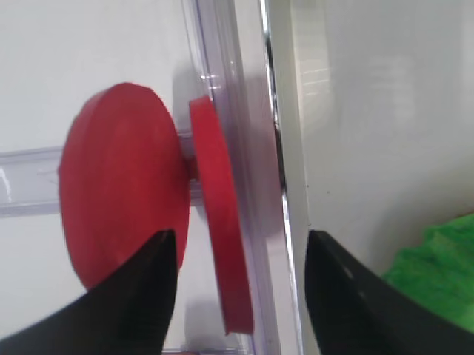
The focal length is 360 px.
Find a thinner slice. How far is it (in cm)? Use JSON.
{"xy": [218, 222], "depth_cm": 9.7}
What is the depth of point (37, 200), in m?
0.197
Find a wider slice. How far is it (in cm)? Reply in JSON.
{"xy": [122, 200], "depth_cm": 11.3}
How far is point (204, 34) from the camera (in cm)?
15.8
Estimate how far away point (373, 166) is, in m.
0.164
